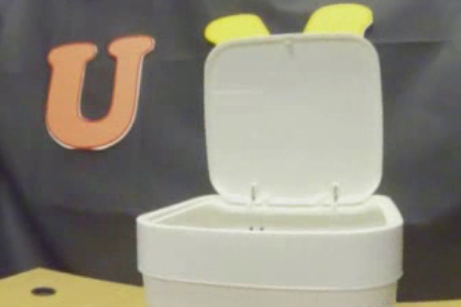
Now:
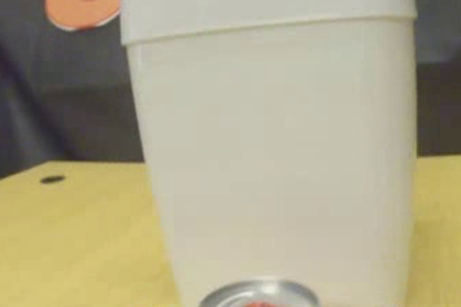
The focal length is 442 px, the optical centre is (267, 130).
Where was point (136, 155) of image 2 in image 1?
[124, 276]
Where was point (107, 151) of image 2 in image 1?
[97, 271]
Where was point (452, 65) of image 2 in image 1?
[436, 227]
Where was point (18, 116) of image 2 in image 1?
[11, 222]
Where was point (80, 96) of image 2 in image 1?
[75, 215]
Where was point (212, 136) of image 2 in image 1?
out of view
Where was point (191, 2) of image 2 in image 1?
[204, 266]
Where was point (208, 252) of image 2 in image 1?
out of view
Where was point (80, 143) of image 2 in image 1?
[71, 255]
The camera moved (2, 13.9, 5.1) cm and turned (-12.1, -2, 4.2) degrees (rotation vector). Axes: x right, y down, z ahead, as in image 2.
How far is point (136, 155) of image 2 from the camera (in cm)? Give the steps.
In image 1: (124, 276)
Lens distortion: too large to triangulate
Depth by eye ≈ 98.0 cm
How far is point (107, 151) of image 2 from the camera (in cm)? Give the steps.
In image 1: (97, 271)
Lens distortion: too large to triangulate
Depth by eye ≈ 100.2 cm
